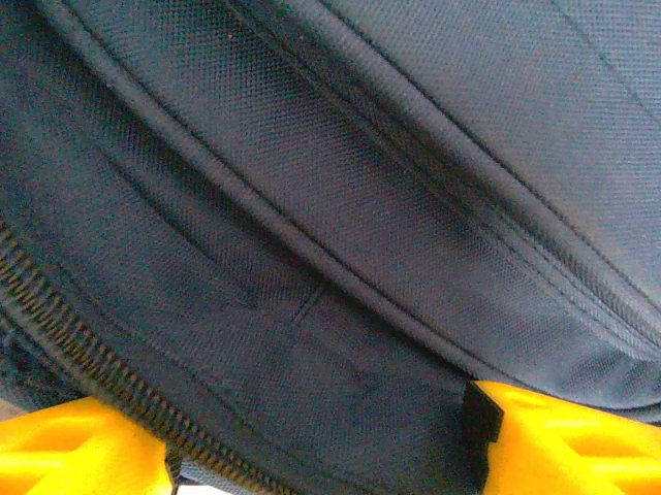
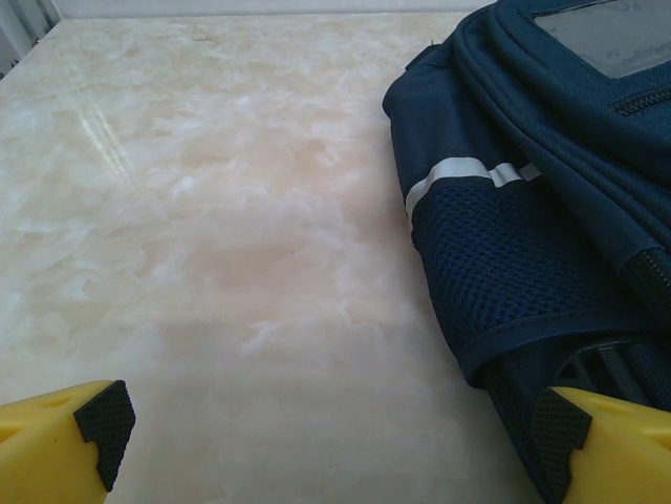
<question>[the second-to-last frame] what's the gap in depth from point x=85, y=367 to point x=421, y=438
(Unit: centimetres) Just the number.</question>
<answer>2.3</answer>
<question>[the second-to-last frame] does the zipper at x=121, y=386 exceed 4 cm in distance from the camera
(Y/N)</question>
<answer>Y</answer>
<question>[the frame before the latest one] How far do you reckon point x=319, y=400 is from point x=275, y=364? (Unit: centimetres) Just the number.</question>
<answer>1.3</answer>
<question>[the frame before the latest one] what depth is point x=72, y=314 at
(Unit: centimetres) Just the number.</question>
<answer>7.0</answer>
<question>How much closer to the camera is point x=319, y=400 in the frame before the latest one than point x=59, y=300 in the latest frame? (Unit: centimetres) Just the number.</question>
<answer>9.4</answer>
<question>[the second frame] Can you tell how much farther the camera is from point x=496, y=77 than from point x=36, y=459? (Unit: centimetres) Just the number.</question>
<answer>11.9</answer>
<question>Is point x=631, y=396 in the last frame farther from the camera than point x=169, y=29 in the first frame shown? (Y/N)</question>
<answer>Y</answer>
